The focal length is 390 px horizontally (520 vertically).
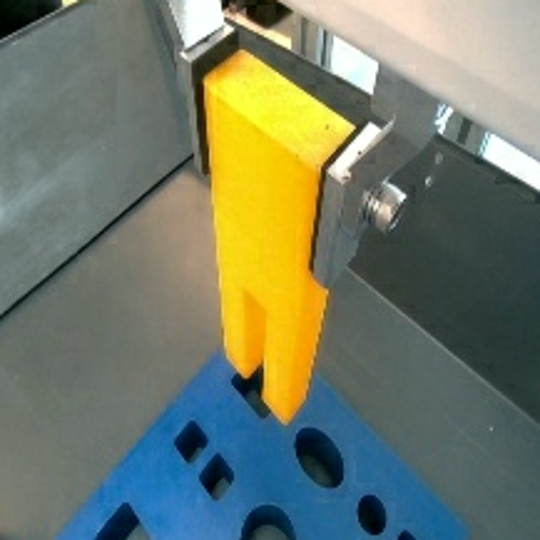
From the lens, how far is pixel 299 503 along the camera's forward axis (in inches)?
11.83

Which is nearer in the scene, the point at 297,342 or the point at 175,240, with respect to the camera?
the point at 297,342

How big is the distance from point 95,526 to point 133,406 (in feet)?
0.36

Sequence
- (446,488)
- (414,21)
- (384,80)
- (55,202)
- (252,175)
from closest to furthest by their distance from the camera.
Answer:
(414,21), (384,80), (252,175), (446,488), (55,202)

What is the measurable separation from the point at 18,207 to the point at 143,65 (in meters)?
0.23

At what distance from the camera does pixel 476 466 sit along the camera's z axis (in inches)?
14.42

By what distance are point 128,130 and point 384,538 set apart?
479mm

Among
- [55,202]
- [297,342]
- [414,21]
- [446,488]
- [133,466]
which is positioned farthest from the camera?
[55,202]

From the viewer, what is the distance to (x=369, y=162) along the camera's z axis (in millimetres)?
105

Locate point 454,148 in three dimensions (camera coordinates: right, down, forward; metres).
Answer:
(0.157, -0.078, 0.340)

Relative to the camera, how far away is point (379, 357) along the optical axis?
422 mm

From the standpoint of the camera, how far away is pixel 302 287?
144 millimetres

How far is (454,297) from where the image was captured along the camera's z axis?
0.40 metres

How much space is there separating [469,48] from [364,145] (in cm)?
3.8

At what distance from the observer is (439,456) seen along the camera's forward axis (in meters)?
0.37

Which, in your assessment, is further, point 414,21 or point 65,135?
point 65,135

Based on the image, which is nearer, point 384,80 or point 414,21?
point 414,21

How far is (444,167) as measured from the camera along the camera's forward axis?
35.2 centimetres

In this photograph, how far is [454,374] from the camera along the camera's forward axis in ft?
1.35

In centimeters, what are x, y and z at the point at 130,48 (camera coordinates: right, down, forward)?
(-19.8, -23.6, 54.4)

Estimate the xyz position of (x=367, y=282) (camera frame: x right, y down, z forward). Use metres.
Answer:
(0.115, 0.011, 0.469)

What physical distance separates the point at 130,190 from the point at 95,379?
0.695 feet

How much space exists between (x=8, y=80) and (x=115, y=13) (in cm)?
15.8
